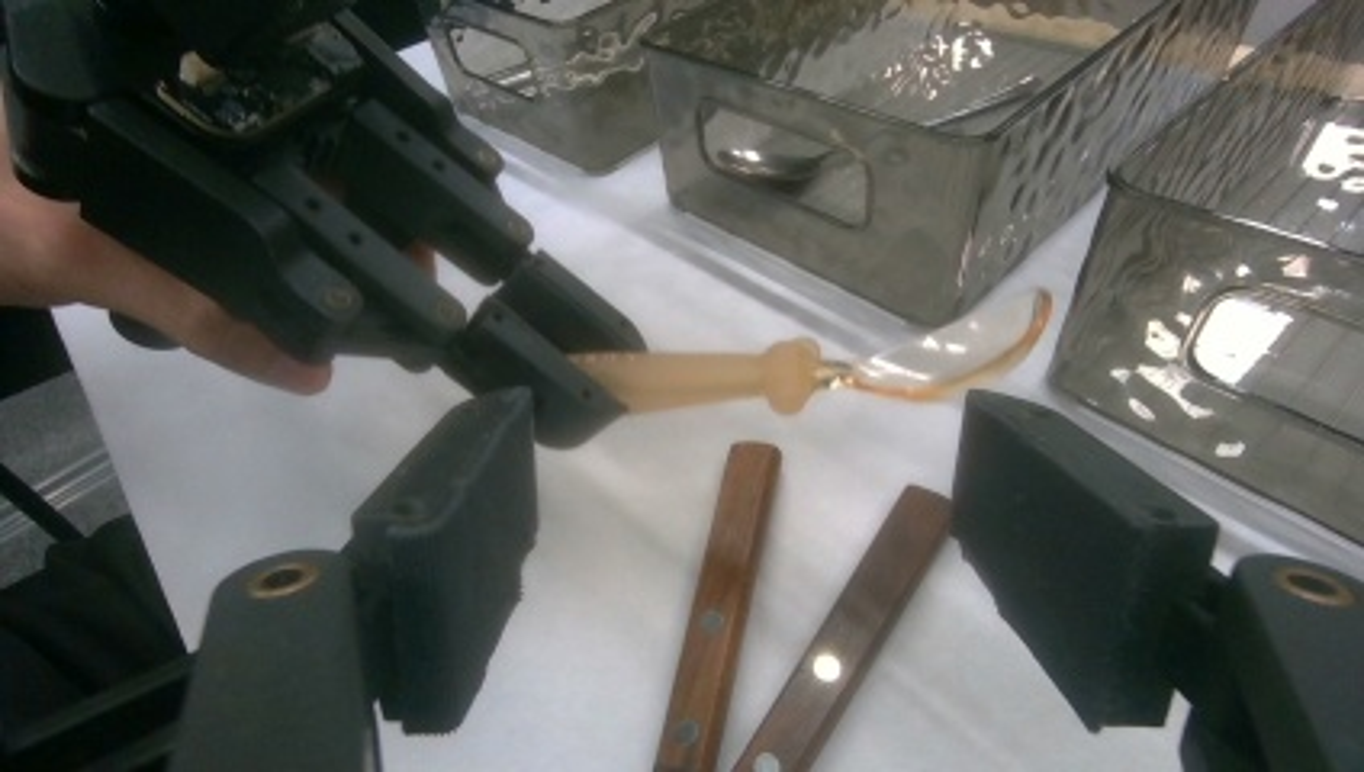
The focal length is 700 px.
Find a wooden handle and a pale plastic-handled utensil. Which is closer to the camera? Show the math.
Wooden handle: pixel (709, 664), depth ≈ 16.9 cm
Pale plastic-handled utensil: pixel (969, 352), depth ≈ 24.5 cm
Depths: 16.9 < 24.5
Closer: wooden handle
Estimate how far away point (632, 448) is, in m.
0.234
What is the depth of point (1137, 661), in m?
0.067
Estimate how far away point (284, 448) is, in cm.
25.3
